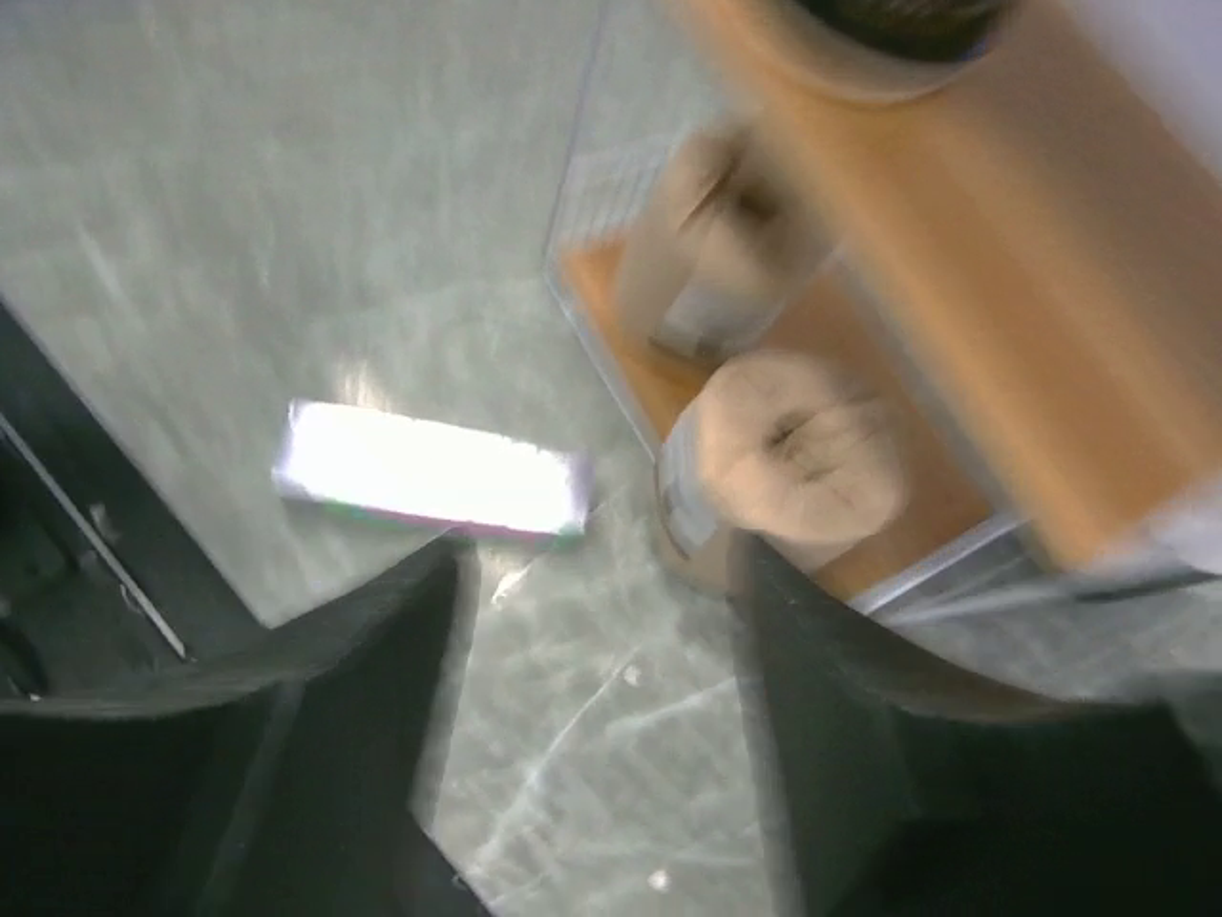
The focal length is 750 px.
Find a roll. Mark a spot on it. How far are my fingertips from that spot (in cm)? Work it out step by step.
Where the fingertips would meet: pixel (600, 548), depth ≈ 14.9 cm
Roll: pixel (722, 247), depth ≈ 38.6 cm
Forward = object depth − fingertip depth = 38.6 − 14.9 = 23.7 cm
Right of the fingertips ≈ 5.5 cm
Down from the fingertips ≈ -12.5 cm
Straight-line distance = √(forward² + right² + down²) = √(23.7² + 5.5² + (-12.5)²) = 27.4 cm
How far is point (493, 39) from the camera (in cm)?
57.1
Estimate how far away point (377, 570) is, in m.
0.423
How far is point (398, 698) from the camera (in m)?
0.101
